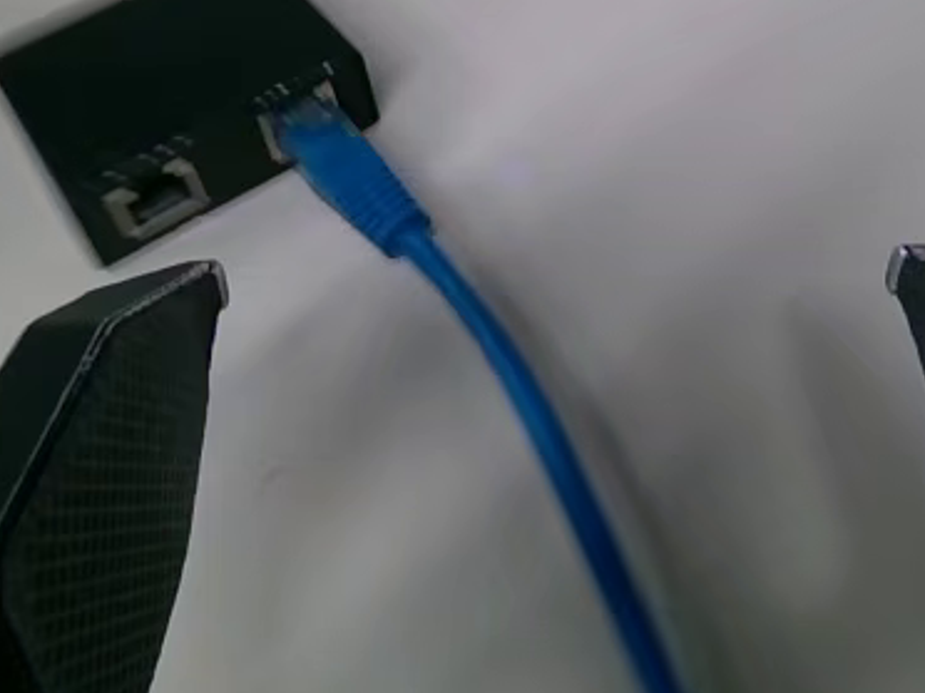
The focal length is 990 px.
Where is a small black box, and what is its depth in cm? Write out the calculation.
Position in the image: (140, 93)
Endpoints: (42, 161), (320, 12)
Size in pixels = √((320 − 42)² + (161 − 12)²) = 315 px
Real size ≈ 5.1 cm
Distance from the camera = focal length × real size / size in pixels = 990 × 5.1 / 315 = 16.0 cm
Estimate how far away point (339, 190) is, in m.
0.149
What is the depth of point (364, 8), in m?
0.193
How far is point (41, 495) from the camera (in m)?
0.063
